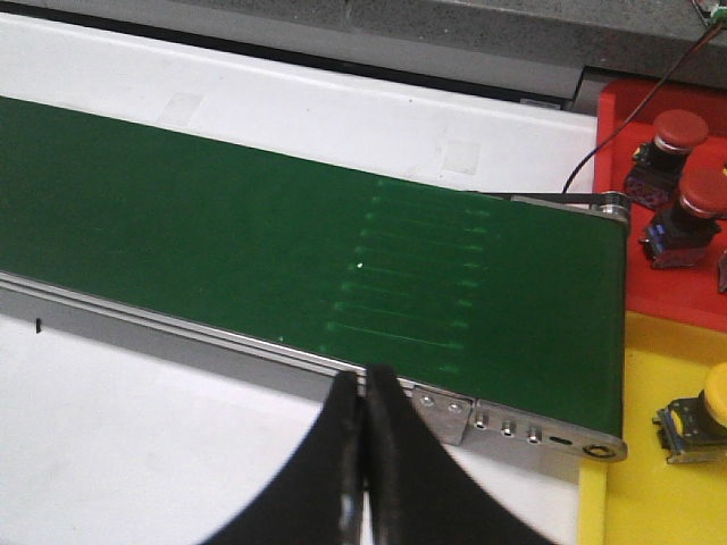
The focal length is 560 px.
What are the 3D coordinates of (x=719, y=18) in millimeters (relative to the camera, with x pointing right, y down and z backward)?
(287, -192, -449)

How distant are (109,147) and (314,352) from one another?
0.775ft

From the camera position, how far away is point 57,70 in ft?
1.963

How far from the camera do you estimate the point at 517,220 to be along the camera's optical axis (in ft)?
1.223

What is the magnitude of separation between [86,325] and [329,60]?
0.353 meters

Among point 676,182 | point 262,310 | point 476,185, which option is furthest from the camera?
point 476,185

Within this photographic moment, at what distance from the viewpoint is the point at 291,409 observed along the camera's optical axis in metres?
0.374

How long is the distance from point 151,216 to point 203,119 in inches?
7.93

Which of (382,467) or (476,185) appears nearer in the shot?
(382,467)

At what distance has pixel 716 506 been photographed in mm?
332

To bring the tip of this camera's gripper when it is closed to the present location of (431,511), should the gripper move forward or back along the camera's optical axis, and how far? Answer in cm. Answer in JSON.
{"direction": "back", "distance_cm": 5.1}

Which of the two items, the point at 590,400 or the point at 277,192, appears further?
the point at 277,192

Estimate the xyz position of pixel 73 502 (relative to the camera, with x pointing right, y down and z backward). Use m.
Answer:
(-0.173, 0.147, -0.342)

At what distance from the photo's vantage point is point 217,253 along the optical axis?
0.362m

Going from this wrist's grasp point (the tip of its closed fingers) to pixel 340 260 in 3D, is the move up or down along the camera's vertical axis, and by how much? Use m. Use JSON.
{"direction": "up", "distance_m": 0.031}

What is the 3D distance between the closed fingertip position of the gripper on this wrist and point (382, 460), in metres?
0.036

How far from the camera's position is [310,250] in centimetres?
36.2

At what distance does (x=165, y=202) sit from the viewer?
1.275ft

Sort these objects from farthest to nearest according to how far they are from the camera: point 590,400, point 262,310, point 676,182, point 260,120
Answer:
point 260,120 → point 676,182 → point 262,310 → point 590,400

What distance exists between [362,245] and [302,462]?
0.288 m

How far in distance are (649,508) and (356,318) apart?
205 millimetres

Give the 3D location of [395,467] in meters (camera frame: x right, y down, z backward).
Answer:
(0.005, 0.028, -0.077)

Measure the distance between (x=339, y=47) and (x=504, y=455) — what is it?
417 millimetres

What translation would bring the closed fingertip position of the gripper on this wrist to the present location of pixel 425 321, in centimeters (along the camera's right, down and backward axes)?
(3.6, 0.5, -21.4)

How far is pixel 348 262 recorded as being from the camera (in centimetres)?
35.7

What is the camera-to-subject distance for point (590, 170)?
0.488 metres

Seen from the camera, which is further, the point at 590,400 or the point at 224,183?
the point at 224,183
